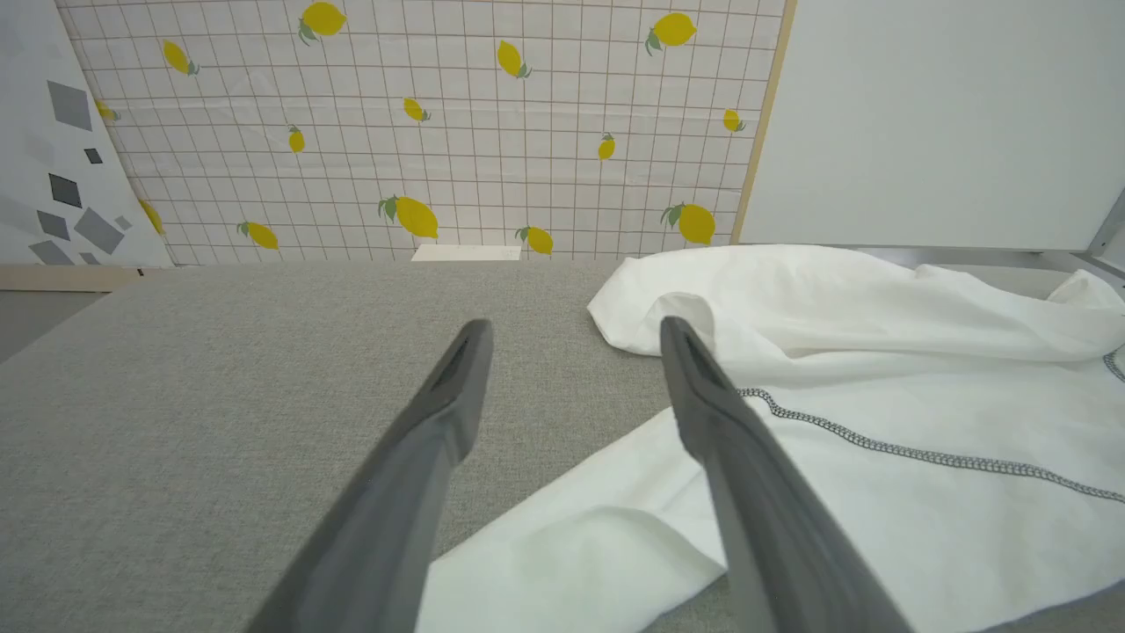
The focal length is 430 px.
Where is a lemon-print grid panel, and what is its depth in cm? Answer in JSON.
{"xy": [440, 132], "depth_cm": 81.9}
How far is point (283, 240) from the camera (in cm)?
93.3
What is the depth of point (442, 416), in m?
0.079
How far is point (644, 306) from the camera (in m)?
0.290
